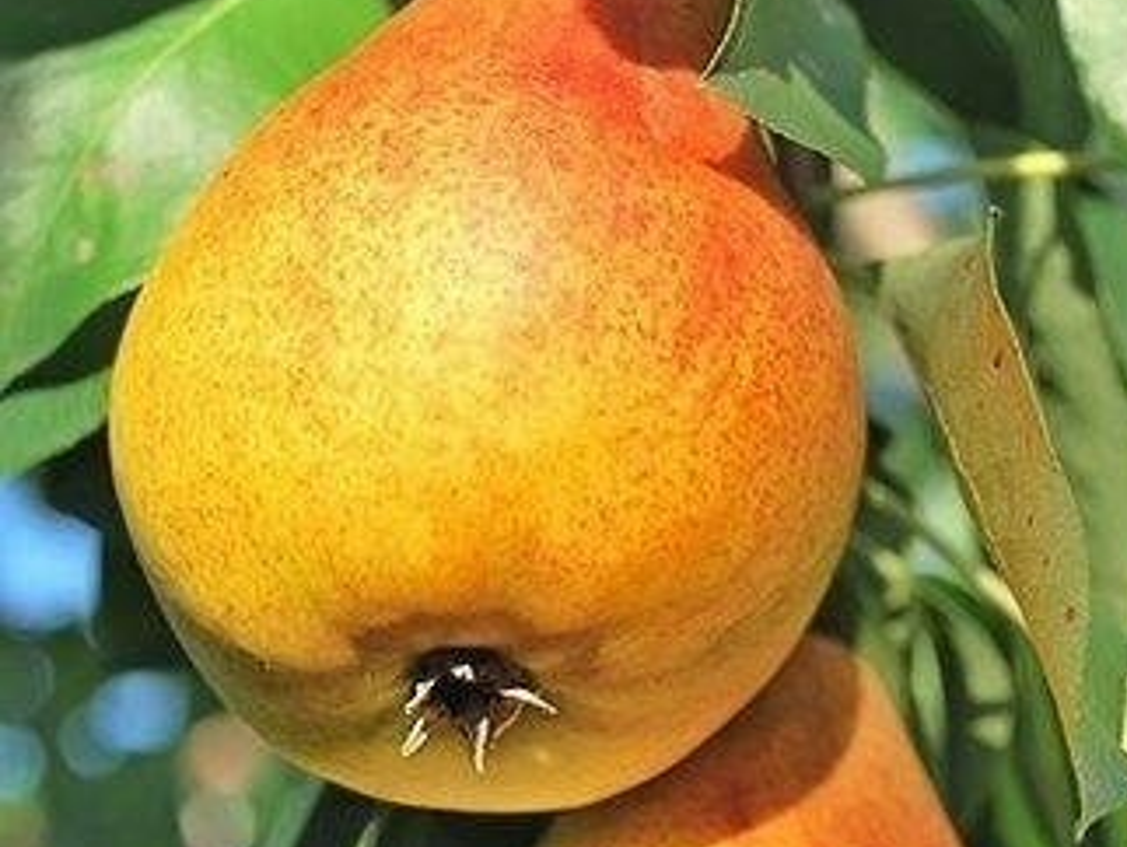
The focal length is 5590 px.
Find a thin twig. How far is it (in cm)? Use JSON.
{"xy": [974, 173], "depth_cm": 61.9}
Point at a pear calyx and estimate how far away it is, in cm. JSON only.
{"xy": [470, 698], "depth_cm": 51.7}
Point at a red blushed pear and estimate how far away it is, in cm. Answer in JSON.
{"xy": [498, 386], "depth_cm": 49.4}
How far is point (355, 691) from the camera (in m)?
0.514
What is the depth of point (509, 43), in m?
0.529
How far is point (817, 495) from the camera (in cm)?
51.8
